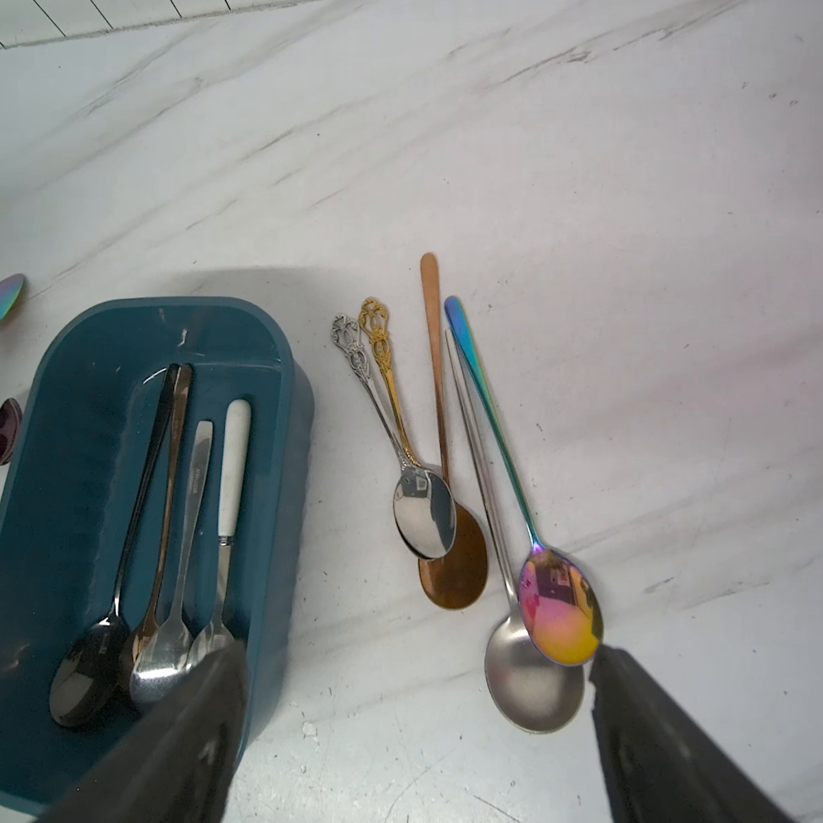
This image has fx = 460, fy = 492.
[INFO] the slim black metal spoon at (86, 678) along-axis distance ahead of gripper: 10.9 centimeters
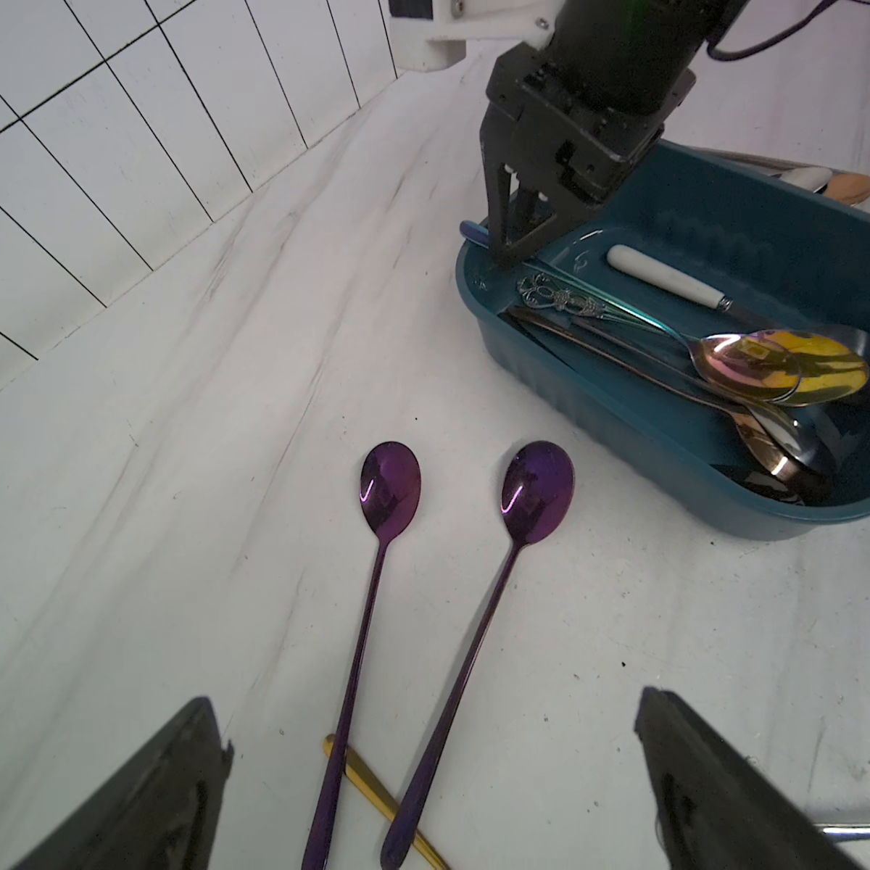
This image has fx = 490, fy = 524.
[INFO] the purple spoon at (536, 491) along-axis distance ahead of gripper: 15.8 centimeters
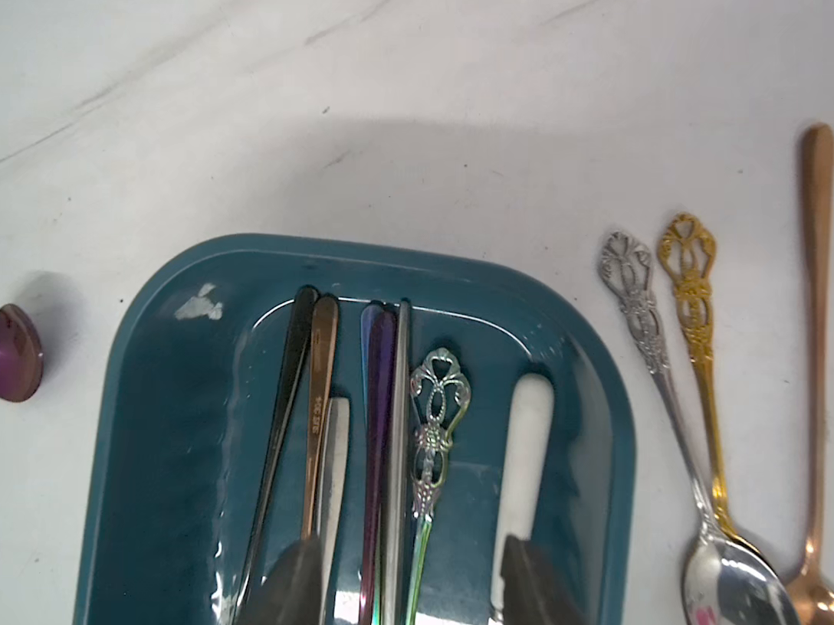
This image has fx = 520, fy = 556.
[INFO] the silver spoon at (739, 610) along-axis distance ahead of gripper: 5.0 centimeters
